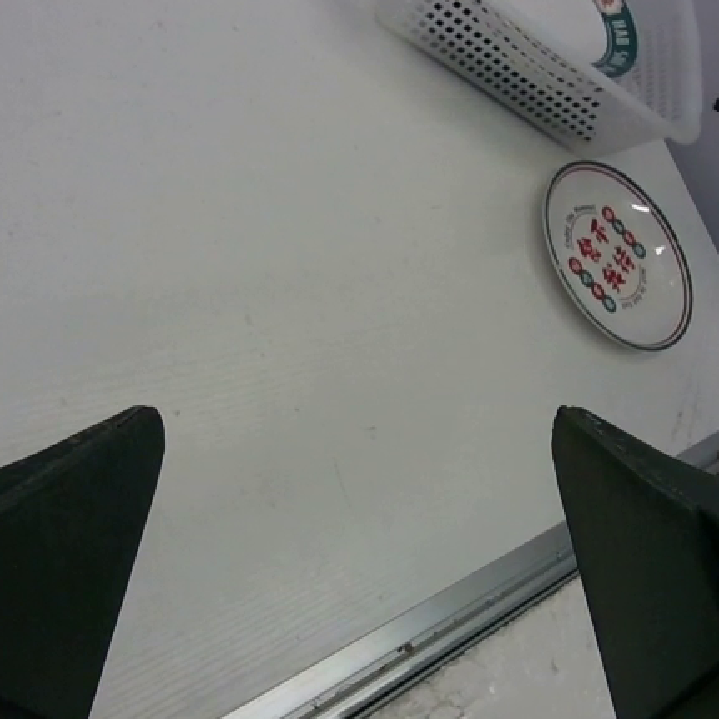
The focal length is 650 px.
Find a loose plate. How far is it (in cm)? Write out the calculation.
Position in the image: (618, 252)
Edge pixels: (559, 176), (676, 340)
Size in pixels = √((676 − 559)² + (340 − 176)²) = 201 px
True size ≈ 19.4 cm
Depth = focal length × true size ÷ size in pixels = 650 × 19.4 ÷ 201 = 62.7 cm
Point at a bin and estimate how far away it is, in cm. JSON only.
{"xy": [511, 62], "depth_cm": 56.7}
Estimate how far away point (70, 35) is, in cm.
41.8
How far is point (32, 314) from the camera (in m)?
0.353
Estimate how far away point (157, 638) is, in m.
0.333
